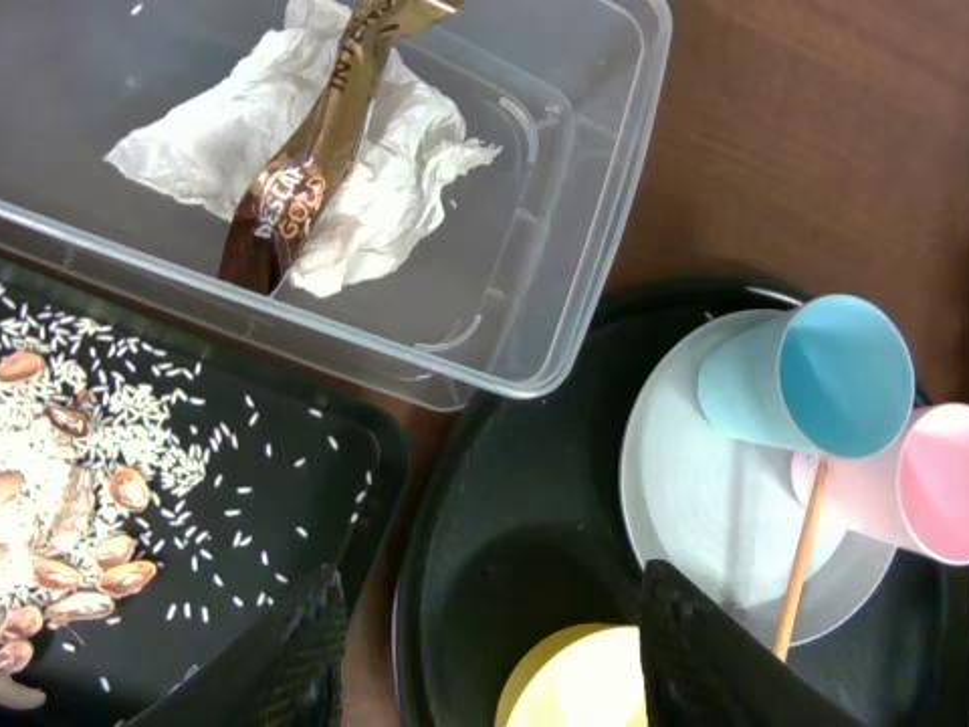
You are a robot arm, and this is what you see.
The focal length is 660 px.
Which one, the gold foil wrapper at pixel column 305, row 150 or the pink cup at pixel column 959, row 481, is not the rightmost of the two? the gold foil wrapper
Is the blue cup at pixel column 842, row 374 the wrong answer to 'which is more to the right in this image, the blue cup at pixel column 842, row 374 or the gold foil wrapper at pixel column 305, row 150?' no
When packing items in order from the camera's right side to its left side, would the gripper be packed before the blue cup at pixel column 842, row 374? no
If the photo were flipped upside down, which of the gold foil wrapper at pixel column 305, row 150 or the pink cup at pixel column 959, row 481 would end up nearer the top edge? the pink cup
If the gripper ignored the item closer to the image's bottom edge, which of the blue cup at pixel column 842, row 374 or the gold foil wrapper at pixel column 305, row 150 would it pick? the gold foil wrapper
